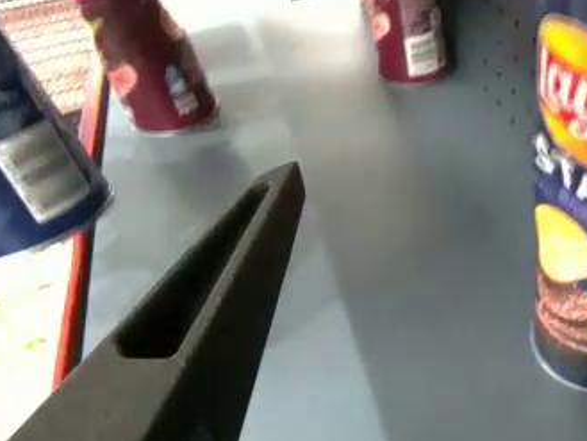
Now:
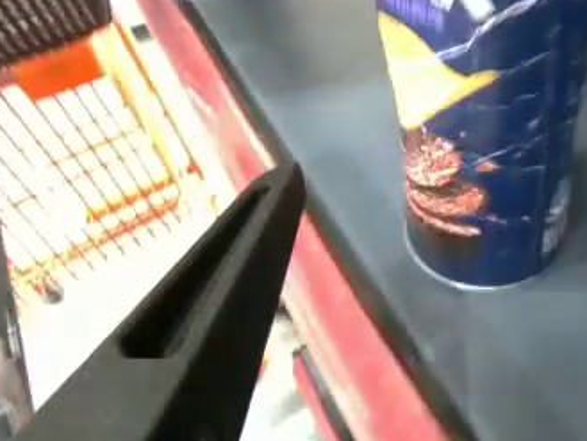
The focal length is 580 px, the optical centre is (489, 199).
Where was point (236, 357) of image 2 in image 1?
on the gripper
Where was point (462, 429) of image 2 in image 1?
out of view
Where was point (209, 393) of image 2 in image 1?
on the gripper
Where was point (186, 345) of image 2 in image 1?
on the gripper
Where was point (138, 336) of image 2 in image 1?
on the gripper
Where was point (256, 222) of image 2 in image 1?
on the gripper
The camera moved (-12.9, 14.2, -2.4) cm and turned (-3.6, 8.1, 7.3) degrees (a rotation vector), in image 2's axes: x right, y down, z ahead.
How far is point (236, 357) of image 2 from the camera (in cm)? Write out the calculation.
Match in image 1: it moves with the camera, so can't triangulate
Depth: about 8.8 cm
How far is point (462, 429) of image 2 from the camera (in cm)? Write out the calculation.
Match in image 1: out of view, so can't triangulate
Depth: about 19.2 cm
